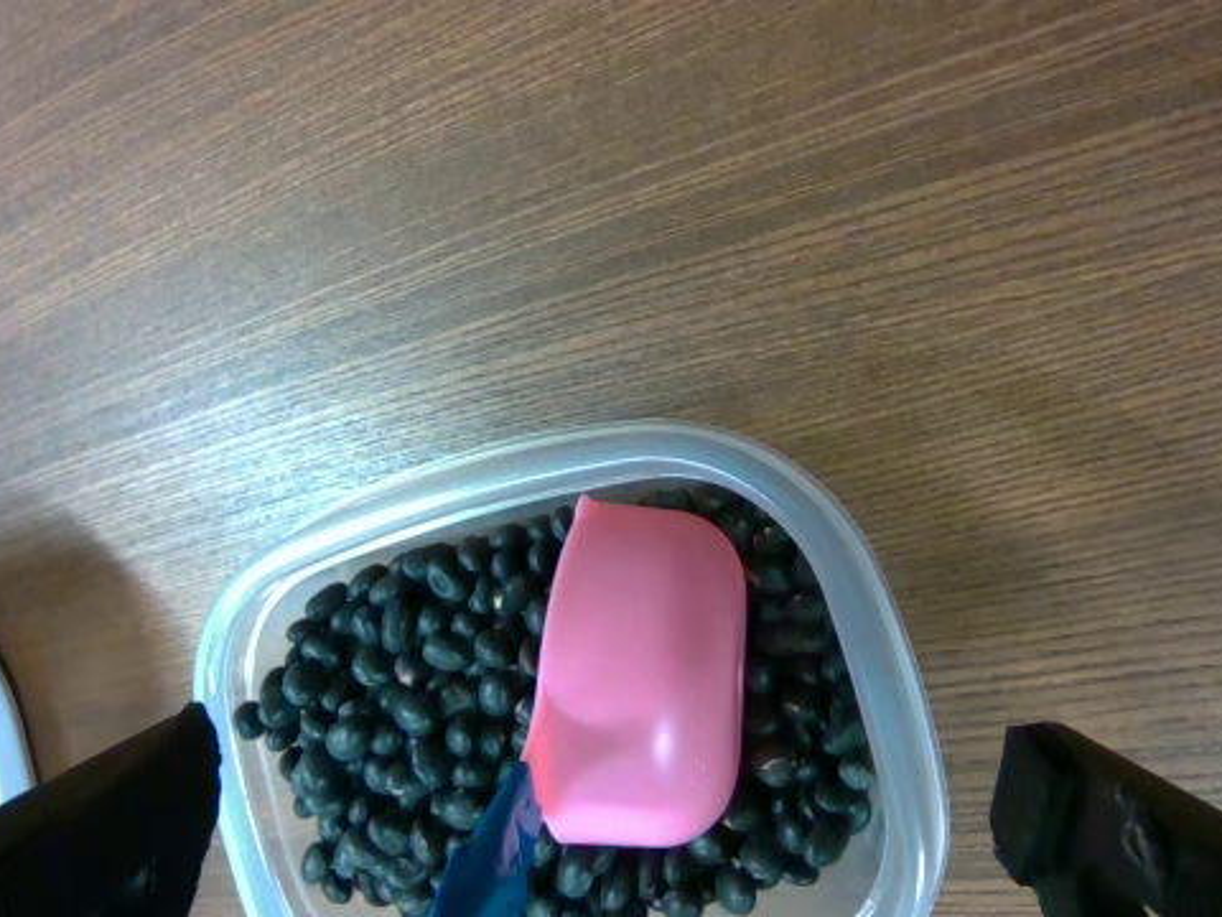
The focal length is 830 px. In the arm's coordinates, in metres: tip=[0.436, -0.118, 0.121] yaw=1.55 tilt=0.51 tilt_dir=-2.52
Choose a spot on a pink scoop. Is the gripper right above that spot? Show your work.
Pink scoop: pixel (632, 755)
Going straight down, the gripper lands at: (743, 615)
Gap right in the image ≈ -0.017 m
Gap up in the image ≈ -0.023 m
Image right, in the arm's axes = (cos(yaw), sin(yaw)) = (cos(1.55), sin(1.55)) = (0.021, 1.000)
Image up, in the arm's axes = (-sin(yaw), cos(yaw)) = (-1.000, 0.021)
Move = gap right * image right + gap up * image up = -0.017 * (0.021, 1.000) + (-0.023) * (-1.000, 0.021) = (0.023, -0.017) m
Target = tip + move = (0.436, -0.118) + (0.023, -0.017) = (0.459, -0.135) m
Distance to move = sqrt(0.023^2 + (-0.017)^2) = 0.029 m
Lined up (within 0.02 m)? 0.029 >= 0.02, so no
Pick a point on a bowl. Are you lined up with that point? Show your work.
Bowl: pixel (472, 492)
Going straight down, the gripper lands at: (743, 615)
Gap right in the image ≈ -0.053 m
Gap up in the image ≈ 0.025 m
Image right, in the arm's axes = (cos(yaw), sin(yaw)) = (cos(1.55), sin(1.55)) = (0.021, 1.000)
Image up, in the arm's axes = (-sin(yaw), cos(yaw)) = (-1.000, 0.021)
Move = gap right * image right + gap up * image up = -0.053 * (0.021, 1.000) + 0.025 * (-1.000, 0.021) = (-0.026, -0.052) m
Target = tip + move = (0.436, -0.118) + (-0.026, -0.052) = (0.410, -0.170) m
Distance to move = sqrt((-0.026)^2 + (-0.052)^2) = 0.058 m
Lined up (within 0.02 m)? 0.058 >= 0.02, so no
